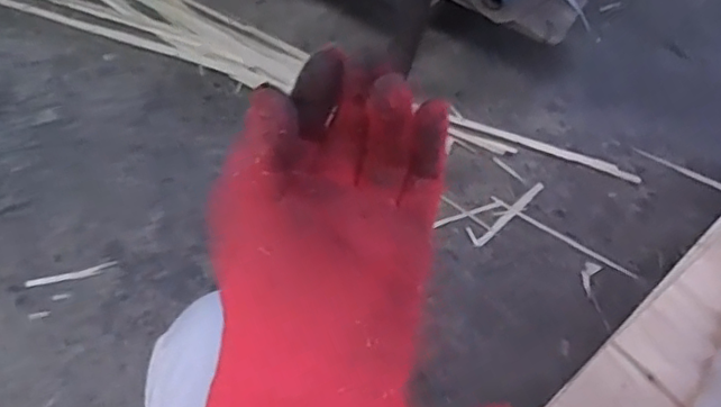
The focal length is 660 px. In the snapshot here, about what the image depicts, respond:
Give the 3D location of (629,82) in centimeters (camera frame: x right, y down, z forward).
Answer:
(55.6, -25.0, 136.1)

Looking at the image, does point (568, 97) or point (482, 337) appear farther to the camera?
point (568, 97)

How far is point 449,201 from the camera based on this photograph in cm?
112.3

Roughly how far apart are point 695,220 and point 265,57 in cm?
83.3

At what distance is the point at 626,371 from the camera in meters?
0.608

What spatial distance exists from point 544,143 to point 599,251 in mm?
219

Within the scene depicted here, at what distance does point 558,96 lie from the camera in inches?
51.44

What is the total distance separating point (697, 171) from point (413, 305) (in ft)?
3.779

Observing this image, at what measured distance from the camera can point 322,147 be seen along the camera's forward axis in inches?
11.39

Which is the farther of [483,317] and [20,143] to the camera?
[20,143]

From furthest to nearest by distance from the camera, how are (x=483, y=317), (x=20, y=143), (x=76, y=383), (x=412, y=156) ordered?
1. (x=20, y=143)
2. (x=483, y=317)
3. (x=76, y=383)
4. (x=412, y=156)

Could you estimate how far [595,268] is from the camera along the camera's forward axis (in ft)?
3.455

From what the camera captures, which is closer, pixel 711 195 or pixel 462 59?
pixel 711 195

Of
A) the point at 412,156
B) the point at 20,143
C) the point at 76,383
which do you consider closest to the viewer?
the point at 412,156

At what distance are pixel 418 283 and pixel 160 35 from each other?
3.972 feet

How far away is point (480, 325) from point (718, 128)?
660 millimetres

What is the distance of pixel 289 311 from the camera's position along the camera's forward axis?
0.212 metres

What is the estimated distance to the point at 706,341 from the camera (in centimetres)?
63.7

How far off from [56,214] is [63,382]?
300 millimetres

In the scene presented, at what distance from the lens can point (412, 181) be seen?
288 mm

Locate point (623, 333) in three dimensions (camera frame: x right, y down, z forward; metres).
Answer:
(0.251, 0.123, 0.627)

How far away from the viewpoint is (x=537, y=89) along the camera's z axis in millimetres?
1300

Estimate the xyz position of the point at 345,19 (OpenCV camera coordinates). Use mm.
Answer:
(-31, -375, 1346)
